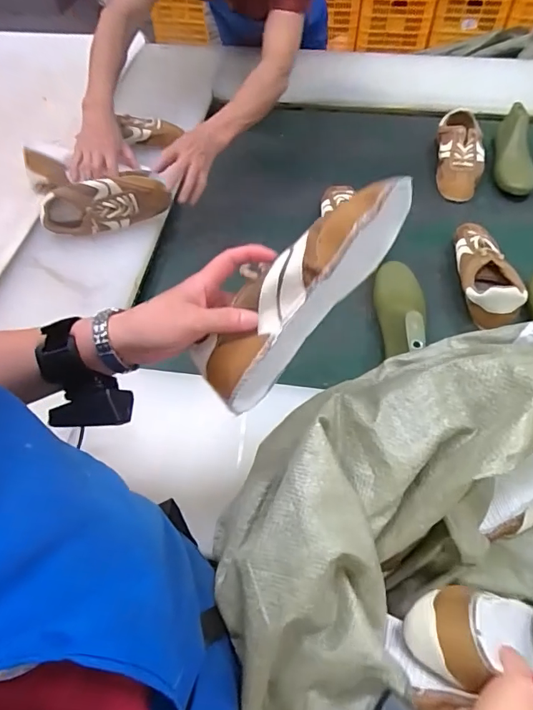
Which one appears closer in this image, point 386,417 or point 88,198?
point 386,417

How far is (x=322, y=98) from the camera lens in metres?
1.172

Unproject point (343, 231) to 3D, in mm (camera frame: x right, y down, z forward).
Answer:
(60, -96, 360)

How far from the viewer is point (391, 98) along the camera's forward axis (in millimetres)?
1156

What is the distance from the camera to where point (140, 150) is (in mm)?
1005

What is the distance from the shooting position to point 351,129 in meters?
1.136

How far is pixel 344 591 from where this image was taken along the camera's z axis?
384 mm

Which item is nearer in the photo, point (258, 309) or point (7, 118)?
point (258, 309)

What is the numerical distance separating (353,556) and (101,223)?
2.349ft

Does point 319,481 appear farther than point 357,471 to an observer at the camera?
No

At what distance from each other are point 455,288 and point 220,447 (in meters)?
0.517

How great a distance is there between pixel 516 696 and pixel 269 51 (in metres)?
1.064

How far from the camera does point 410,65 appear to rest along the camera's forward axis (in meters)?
1.165

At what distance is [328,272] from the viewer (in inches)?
14.28

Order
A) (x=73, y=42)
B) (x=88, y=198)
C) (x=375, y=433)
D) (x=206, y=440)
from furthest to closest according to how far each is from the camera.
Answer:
(x=73, y=42)
(x=88, y=198)
(x=206, y=440)
(x=375, y=433)

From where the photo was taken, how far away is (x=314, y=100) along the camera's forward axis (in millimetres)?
1171

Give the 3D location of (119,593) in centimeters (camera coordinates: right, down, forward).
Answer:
(-7.0, 11.3, 22.1)

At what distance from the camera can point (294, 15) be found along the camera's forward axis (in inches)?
36.43

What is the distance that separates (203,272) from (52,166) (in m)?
0.671

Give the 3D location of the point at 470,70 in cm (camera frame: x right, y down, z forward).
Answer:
(52.1, -72.5, 118.3)

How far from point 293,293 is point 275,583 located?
23.2 cm

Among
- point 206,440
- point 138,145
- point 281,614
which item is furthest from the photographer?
point 138,145

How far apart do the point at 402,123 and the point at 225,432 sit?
3.042 feet
